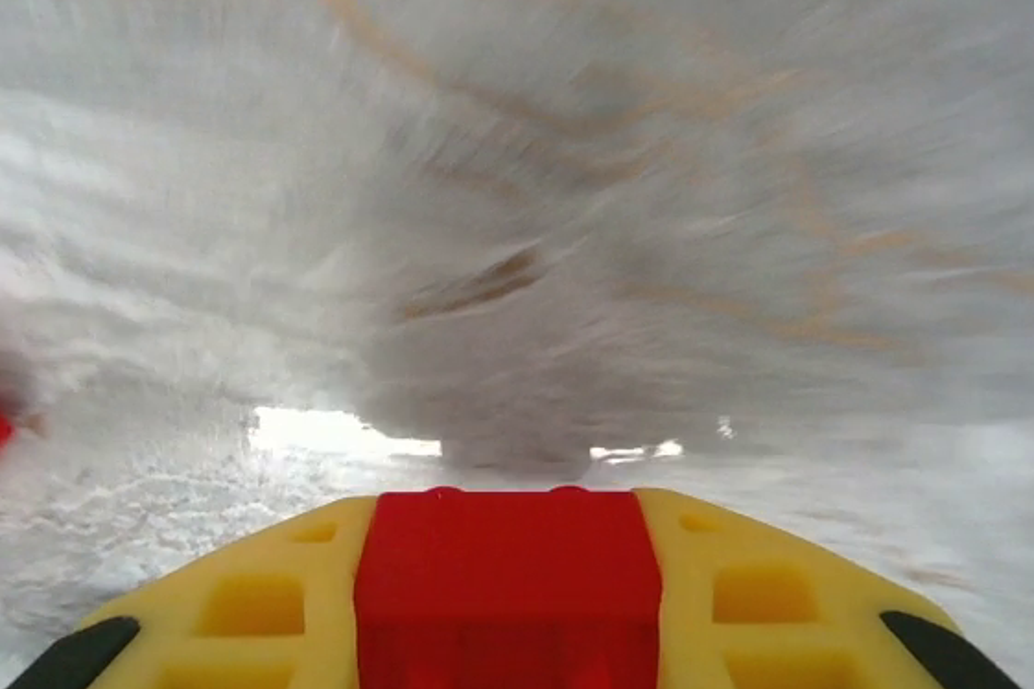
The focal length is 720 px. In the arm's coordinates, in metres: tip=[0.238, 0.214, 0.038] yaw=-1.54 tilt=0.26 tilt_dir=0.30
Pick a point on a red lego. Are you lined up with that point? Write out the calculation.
Red lego: at (509, 595)
Going straight down, the gripper lands at: (504, 536)
Offset right in the image: about 0.001 m
Offset up in the image: about 0.007 m, ignoring height (the point only appears below the landing spot because of the viewpoint)
Image right, in the arm's axes = (cos(yaw), sin(yaw)) = (cos(-1.54), sin(-1.54)) = (0.031, -1.000)
Image up, in the arm's axes = (-sin(yaw), cos(yaw)) = (1.000, 0.031)
Move = offset right * image right + offset up * image up = 0.001 * (0.031, -1.000) + 0.007 * (1.000, 0.031) = (0.007, -0.001) m
New position = tip + move = (0.238, 0.214) + (0.007, -0.001) = (0.245, 0.213) m
Distance to move = sqrt(0.007^2 + (-0.001)^2) = 0.007 m
Lined up (within 0.02 m)? 0.007 < 0.02, so yes
